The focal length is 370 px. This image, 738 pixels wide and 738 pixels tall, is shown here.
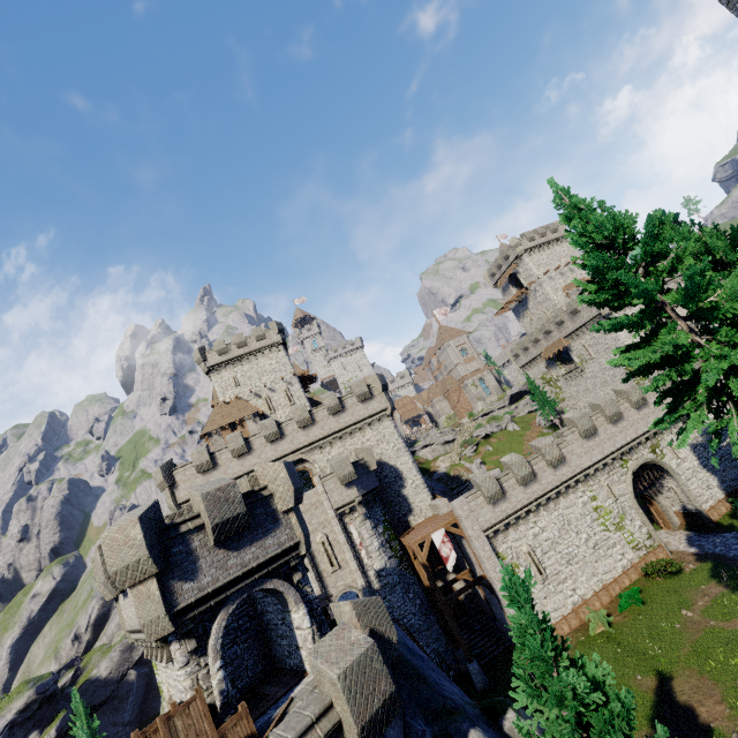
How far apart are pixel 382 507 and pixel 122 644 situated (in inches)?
2205

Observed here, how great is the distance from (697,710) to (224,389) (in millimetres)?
46109

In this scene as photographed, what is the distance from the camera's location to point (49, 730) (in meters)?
44.2

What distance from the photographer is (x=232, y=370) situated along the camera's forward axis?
47.3 m

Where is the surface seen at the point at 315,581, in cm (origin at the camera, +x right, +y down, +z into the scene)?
(-375, 1486, 2578)

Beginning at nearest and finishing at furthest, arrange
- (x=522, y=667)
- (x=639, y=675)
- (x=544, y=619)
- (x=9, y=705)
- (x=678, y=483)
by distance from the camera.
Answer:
(x=522, y=667) < (x=544, y=619) < (x=639, y=675) < (x=678, y=483) < (x=9, y=705)

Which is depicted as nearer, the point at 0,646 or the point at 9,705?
the point at 9,705

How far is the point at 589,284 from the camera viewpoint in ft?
44.5

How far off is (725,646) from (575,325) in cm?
3775

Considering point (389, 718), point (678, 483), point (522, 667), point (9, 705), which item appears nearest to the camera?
point (522, 667)

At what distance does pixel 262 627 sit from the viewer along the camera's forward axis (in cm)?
1622

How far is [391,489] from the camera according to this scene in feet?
108

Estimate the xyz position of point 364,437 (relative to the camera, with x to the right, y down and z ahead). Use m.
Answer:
(-0.38, 6.39, 34.38)

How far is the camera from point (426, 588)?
28297 mm

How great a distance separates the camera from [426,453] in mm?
66500

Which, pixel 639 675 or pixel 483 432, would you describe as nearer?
pixel 639 675

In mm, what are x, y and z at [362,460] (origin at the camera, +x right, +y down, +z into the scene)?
(-529, 7647, 30781)

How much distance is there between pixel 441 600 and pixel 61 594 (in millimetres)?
93195

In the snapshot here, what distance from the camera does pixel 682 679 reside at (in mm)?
18078

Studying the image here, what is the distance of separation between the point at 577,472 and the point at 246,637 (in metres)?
25.6

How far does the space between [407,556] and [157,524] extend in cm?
2421

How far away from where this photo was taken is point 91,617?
64312mm

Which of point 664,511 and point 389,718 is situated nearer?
point 389,718
